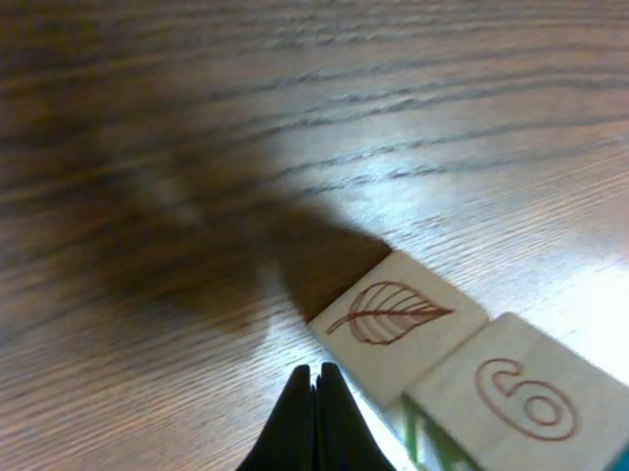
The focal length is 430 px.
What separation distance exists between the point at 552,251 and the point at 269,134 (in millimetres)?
136

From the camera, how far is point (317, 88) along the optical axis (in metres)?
0.08

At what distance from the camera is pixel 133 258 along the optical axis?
74 mm

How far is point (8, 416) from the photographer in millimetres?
74

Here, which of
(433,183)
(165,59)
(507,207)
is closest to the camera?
(165,59)

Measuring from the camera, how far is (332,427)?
0.07 m

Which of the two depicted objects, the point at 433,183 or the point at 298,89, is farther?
the point at 433,183

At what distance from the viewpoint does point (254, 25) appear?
0.07 m

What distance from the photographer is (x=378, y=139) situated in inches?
3.62

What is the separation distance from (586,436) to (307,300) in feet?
0.20

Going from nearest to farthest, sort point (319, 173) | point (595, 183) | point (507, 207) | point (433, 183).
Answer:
point (319, 173)
point (433, 183)
point (507, 207)
point (595, 183)

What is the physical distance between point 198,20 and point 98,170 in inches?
1.07

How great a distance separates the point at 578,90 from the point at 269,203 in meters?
0.10

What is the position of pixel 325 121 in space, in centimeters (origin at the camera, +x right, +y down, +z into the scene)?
(0.2, -2.2, 8.3)

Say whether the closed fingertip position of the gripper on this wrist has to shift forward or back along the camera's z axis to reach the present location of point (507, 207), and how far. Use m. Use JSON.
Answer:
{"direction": "forward", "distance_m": 0.037}

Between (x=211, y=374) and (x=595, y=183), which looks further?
(x=595, y=183)

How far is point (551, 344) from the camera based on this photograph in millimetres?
80

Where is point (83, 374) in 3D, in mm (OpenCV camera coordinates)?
(-43, 26, 78)

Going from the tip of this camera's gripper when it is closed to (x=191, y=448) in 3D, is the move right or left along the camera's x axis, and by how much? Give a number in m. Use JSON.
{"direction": "left", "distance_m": 0.030}

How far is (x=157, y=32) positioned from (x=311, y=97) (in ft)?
0.09

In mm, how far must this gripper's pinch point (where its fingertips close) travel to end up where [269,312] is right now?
20

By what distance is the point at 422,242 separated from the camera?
0.12m

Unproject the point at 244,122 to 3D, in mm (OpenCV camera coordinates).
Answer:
(-12, -20, 74)

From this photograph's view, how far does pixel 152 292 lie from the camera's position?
0.08 meters

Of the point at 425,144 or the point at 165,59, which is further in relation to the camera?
the point at 425,144

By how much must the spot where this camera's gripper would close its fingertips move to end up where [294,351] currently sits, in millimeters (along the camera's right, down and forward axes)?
(-5, -5, 12)
